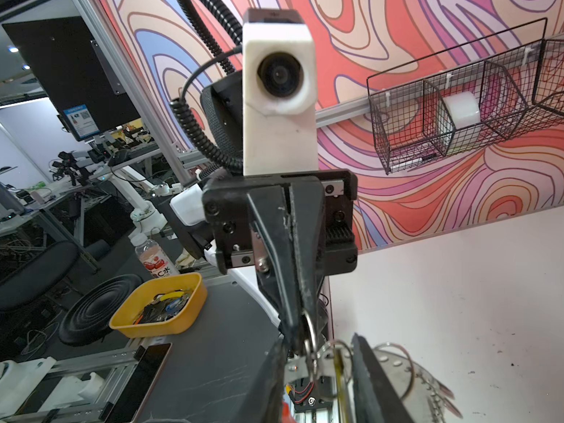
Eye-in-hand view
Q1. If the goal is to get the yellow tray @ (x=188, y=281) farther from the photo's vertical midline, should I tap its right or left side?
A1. Right.

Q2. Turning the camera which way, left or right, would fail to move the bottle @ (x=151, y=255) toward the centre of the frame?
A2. Right.

